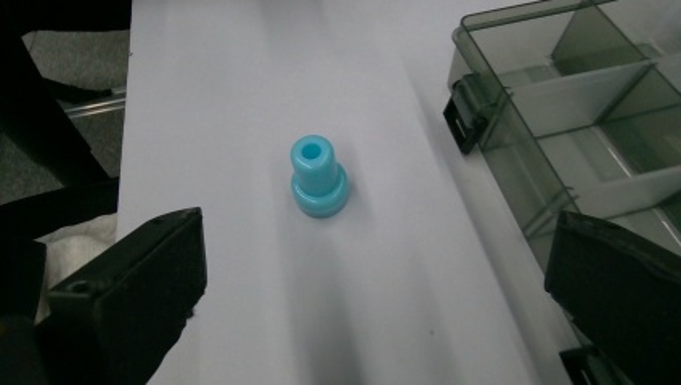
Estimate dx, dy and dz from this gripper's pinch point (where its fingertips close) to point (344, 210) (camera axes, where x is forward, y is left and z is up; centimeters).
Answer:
(5.5, 0.7, -0.2)

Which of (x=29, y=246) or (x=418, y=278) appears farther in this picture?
(x=29, y=246)

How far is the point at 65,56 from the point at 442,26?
156.4cm

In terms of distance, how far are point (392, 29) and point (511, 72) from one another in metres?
0.078

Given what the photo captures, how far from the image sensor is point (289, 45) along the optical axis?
0.225 metres

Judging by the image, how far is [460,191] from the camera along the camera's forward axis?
16.8 centimetres

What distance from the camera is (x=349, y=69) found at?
211 mm

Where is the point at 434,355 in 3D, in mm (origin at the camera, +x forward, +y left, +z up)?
(136, -37, -64)

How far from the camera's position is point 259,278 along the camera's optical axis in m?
0.155

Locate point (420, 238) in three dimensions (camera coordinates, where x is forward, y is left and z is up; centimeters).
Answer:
(15.9, -3.6, -2.1)

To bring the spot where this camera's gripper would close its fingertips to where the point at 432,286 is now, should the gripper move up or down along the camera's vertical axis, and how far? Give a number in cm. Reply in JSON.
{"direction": "down", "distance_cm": 3.3}

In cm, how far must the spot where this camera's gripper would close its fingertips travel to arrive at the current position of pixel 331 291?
5.4

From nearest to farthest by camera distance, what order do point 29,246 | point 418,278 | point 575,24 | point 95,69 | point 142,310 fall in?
point 142,310 → point 418,278 → point 575,24 → point 29,246 → point 95,69

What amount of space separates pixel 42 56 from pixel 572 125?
5.631 ft

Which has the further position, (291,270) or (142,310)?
(291,270)

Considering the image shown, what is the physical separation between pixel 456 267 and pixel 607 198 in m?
0.062

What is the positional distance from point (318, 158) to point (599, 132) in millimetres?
146

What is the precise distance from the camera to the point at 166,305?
71 millimetres

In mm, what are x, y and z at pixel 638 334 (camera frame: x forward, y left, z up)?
(63, -54, -26)

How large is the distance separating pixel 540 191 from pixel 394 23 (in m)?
0.153

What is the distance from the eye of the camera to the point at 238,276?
0.513ft

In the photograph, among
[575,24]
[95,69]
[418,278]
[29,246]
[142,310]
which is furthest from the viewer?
[95,69]

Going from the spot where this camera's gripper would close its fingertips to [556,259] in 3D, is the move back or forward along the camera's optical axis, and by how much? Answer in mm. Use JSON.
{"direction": "back", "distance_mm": 31}

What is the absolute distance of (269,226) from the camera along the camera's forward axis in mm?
167

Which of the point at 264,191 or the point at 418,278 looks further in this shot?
the point at 264,191

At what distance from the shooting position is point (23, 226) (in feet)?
1.218

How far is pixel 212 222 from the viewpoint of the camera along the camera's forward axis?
17.0 cm
